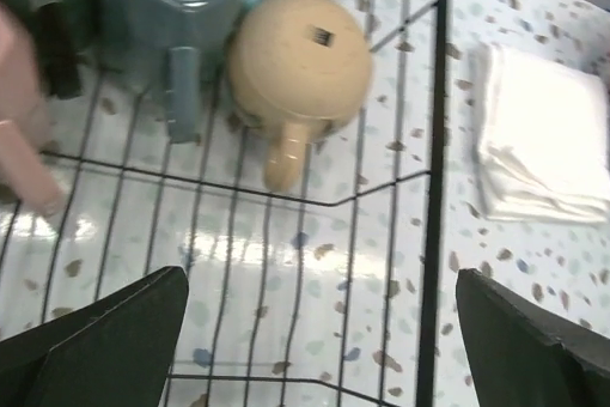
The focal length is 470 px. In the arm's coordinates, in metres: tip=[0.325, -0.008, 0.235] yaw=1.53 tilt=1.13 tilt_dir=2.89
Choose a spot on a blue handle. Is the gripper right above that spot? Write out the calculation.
Blue handle: pixel (183, 89)
Where the gripper would land: (208, 295)
Error right in the image ≈ -0.038 m
Error up in the image ≈ 0.116 m
Image right, in the arm's axes = (cos(yaw), sin(yaw)) = (cos(1.53), sin(1.53)) = (0.041, 0.999)
Image up, in the arm's axes = (-sin(yaw), cos(yaw)) = (-0.999, 0.041)
Move = error right · image right + error up · image up = -0.038 · (0.041, 0.999) + 0.116 · (-0.999, 0.041) = (-0.117, -0.033) m
Target = tip + move = (0.325, -0.008) + (-0.117, -0.033) = (0.208, -0.041) m
Length of the move = √((-0.117)² + (-0.033)²) = 0.122 m
Lined up (within 0.02 m)? 0.122 ≥ 0.02, so no
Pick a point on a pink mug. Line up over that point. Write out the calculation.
Pink mug: pixel (1, 116)
Where the gripper would land: (208, 295)
Error right in the image ≈ -0.117 m
Error up in the image ≈ 0.074 m
Image right, in the arm's axes = (cos(yaw), sin(yaw)) = (cos(1.53), sin(1.53)) = (0.041, 0.999)
Image up, in the arm's axes = (-sin(yaw), cos(yaw)) = (-0.999, 0.041)
Move = error right · image right + error up · image up = -0.117 · (0.041, 0.999) + 0.074 · (-0.999, 0.041) = (-0.079, -0.114) m
Target = tip + move = (0.325, -0.008) + (-0.079, -0.114) = (0.246, -0.122) m
Length of the move = √((-0.079)² + (-0.114)²) = 0.139 m
Lined up to begin with (within 0.02 m)? 0.139 ≥ 0.02, so no
